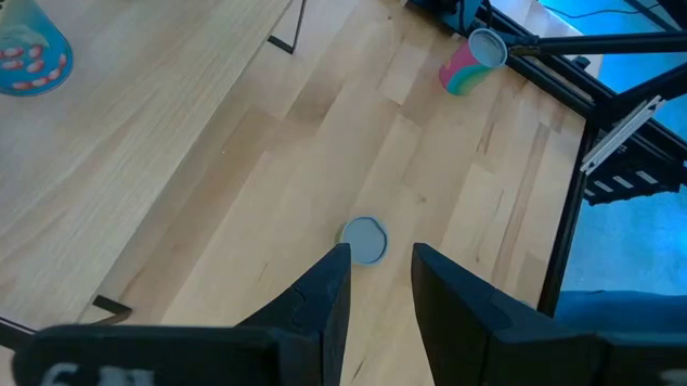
[request] distance camera the spot at <530, 334>
A rough figure will do.
[reply] 6cm
[request] distance camera the spot at <455, 16>
A rough figure will do.
[reply] 59cm
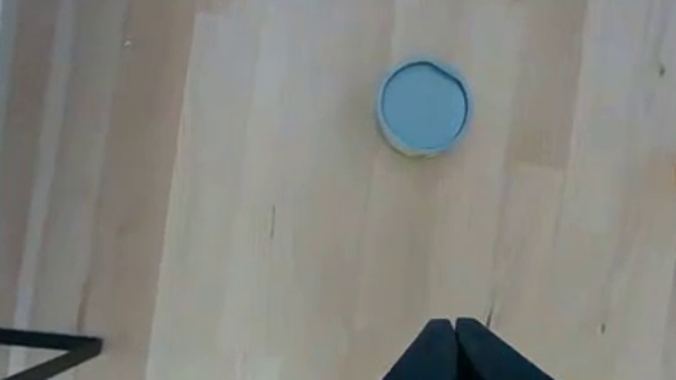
[request] distance camera the spot at <449, 184>
A rough figure will do.
[reply] 42cm
[request] distance camera the spot at <622, 205>
A rough figure will do.
[reply] 41cm
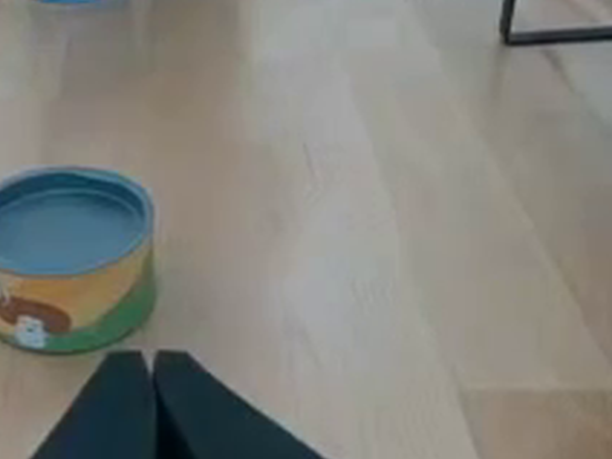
[request] distance camera the spot at <131, 226>
A rough figure will do.
[reply] 31cm
[request] distance camera the spot at <272, 324>
A rough figure will do.
[reply] 32cm
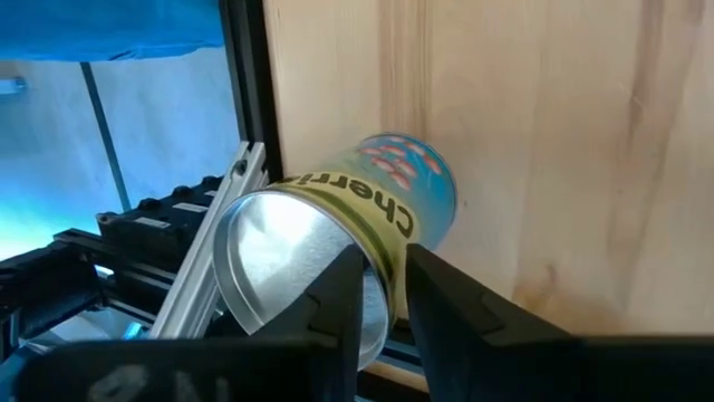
[request] distance camera the spot at <339, 34>
A rough figure will do.
[reply] 17cm
[request] distance camera the spot at <39, 381>
A rough figure will do.
[reply] 3cm
